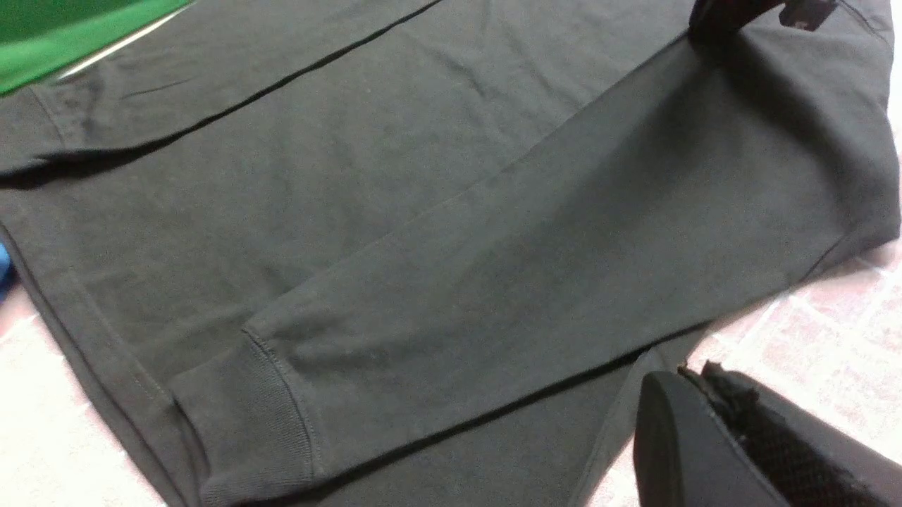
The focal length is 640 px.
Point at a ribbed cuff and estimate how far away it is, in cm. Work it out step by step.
Position in the image: (233, 395)
Endpoints: (196, 435), (296, 407)
Apparent size = sqrt((296 - 196)^2 + (435 - 407)^2) = 104 px
Physical size: about 5.3 cm
Depth = focal length * physical size / apparent size = 640 * 5.3 / 104 = 32.6 cm
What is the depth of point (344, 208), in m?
0.418
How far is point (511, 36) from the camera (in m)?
0.506
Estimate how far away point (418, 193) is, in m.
0.421
